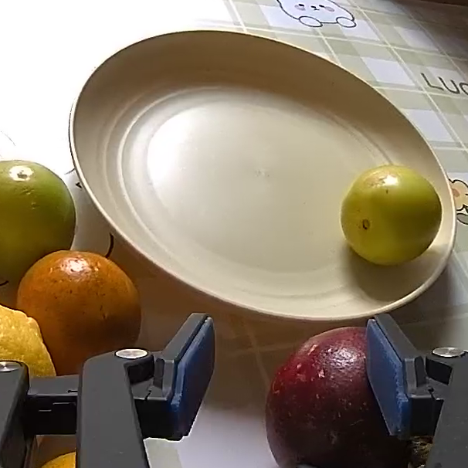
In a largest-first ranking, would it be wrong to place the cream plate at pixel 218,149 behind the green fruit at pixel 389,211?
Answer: yes
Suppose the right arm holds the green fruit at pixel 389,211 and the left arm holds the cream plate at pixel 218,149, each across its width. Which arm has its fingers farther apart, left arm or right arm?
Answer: left arm
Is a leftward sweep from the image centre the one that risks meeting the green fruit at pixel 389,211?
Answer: no
